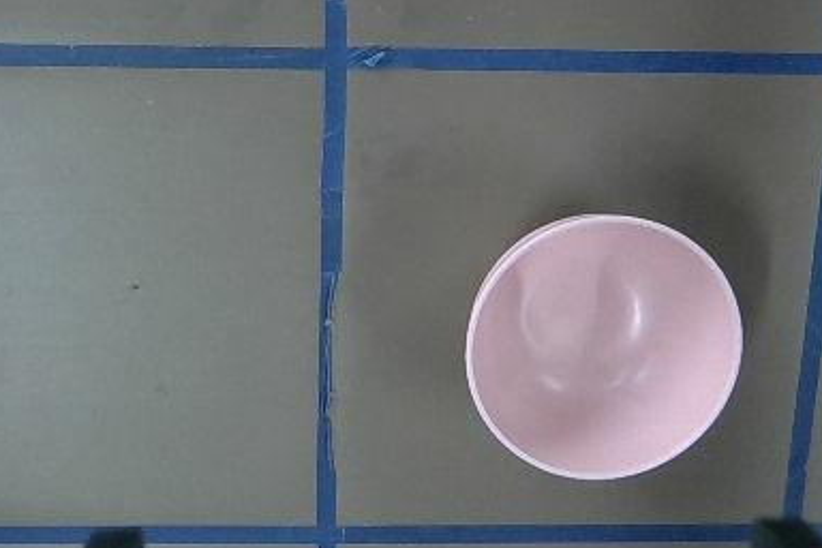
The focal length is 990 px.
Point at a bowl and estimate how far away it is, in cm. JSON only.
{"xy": [604, 326], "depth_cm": 47.7}
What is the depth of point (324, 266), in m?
0.47
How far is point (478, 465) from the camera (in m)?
0.49
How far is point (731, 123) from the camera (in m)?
0.46
